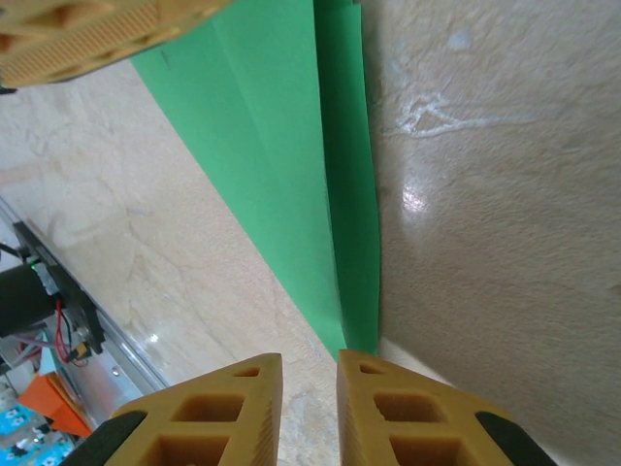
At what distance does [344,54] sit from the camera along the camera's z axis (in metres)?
0.075

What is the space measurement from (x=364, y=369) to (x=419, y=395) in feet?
0.045

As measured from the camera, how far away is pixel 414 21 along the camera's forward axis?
6.6cm

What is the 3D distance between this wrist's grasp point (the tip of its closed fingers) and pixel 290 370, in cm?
5.3

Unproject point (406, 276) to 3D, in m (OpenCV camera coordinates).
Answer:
(0.023, 0.011, 0.089)

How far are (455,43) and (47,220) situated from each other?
39.5 cm

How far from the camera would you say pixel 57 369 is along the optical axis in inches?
29.02

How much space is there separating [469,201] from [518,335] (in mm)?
29

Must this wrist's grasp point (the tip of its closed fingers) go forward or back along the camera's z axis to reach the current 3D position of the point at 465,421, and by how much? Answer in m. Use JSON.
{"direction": "back", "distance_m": 0.033}

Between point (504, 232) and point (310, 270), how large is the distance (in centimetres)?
5.4

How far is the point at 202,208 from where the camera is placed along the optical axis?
0.467 ft

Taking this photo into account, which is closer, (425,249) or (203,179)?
(425,249)

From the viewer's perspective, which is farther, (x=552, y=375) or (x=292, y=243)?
(x=292, y=243)

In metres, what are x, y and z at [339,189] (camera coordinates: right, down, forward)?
(0.007, -0.010, 0.089)

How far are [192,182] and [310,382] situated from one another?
84 millimetres

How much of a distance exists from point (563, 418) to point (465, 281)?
33mm

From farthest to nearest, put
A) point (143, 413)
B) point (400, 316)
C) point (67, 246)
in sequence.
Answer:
point (67, 246) > point (400, 316) > point (143, 413)

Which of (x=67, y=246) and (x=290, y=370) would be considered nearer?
(x=290, y=370)

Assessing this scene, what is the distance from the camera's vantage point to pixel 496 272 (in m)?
0.073

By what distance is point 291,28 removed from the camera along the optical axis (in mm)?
78

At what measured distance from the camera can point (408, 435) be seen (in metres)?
0.058

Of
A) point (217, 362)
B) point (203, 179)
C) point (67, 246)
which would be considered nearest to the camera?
point (203, 179)

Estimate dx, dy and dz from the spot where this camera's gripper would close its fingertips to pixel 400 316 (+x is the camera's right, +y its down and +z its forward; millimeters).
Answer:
(22, -12, 1)

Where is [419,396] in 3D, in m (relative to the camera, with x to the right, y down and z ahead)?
(0.021, 0.031, 0.071)

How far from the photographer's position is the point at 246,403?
0.220 ft

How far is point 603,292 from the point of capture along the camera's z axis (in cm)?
6.2

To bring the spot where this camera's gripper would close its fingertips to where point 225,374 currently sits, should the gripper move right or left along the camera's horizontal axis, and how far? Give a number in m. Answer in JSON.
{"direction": "left", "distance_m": 0.018}
